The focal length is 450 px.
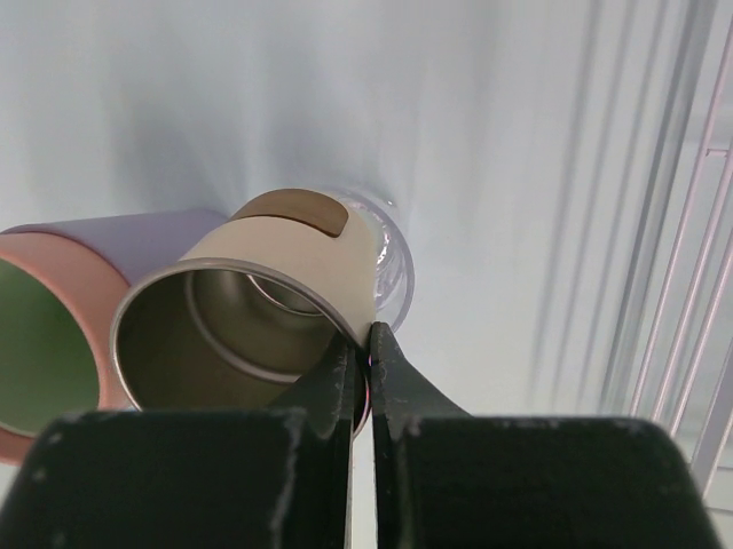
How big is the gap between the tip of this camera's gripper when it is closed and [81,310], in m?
0.096

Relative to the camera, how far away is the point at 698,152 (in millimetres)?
240

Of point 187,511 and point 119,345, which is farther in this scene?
point 119,345

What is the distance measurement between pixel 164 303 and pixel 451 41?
0.656ft

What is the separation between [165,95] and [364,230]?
0.178 meters

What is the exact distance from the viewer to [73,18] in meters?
0.263

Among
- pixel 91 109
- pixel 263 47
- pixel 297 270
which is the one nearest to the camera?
pixel 297 270

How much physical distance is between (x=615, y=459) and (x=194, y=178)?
0.294 metres

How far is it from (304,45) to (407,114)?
70 millimetres

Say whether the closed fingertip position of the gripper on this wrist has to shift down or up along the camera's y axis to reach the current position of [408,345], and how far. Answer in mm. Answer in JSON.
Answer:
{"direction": "down", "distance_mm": 28}

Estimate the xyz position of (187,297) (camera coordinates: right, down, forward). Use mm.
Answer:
(-63, 7, 154)

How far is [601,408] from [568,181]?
0.155 m

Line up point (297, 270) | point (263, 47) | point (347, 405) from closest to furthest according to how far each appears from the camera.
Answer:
point (347, 405) → point (297, 270) → point (263, 47)

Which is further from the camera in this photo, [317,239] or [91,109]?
[91,109]

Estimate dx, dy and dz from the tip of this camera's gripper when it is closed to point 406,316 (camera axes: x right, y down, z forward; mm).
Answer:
(25, 7, 146)

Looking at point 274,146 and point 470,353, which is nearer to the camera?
point 274,146

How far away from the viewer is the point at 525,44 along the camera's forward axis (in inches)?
9.27

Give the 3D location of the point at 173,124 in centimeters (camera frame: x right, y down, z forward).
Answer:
(-12.2, -9.5, 27.5)

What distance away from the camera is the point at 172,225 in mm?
235

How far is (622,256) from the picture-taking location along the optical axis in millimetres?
264

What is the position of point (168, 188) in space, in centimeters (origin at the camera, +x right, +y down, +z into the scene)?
(-13.1, -5.8, 28.9)

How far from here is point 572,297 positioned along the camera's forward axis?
27.6 cm

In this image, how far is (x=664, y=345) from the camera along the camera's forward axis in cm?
27.8

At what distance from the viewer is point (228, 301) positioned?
16.9cm

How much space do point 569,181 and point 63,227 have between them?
25.1 centimetres

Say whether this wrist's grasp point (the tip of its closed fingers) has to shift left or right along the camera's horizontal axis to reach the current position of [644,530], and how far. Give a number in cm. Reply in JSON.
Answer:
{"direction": "right", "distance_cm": 2.0}

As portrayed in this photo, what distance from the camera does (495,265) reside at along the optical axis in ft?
0.906
